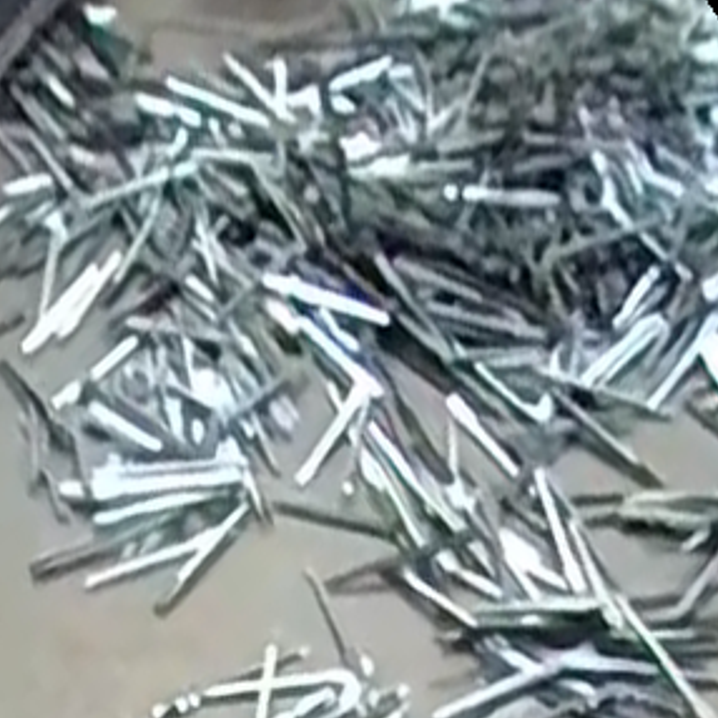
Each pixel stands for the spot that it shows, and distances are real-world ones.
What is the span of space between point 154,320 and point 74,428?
83 mm

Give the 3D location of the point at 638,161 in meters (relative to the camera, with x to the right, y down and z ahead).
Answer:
(0.144, -0.101, 0.895)

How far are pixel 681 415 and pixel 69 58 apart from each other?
396mm

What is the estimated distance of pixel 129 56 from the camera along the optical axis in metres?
0.973

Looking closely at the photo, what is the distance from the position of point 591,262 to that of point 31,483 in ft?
0.988

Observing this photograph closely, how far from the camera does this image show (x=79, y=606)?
0.653m

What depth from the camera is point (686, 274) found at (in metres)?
0.845

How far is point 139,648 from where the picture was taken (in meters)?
0.639

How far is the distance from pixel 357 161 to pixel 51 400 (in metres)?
0.215

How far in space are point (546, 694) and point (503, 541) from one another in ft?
0.265

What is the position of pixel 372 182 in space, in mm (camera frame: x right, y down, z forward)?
(6, -86, 844)

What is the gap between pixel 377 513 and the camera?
27.89 inches

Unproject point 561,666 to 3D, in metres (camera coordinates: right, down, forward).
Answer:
(0.078, 0.118, 0.646)

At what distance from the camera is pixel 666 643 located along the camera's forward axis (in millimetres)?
666

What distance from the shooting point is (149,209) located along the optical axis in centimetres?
83.7

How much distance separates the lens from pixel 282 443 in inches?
28.87

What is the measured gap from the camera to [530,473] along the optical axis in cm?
73.5

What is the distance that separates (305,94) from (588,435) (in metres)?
0.289
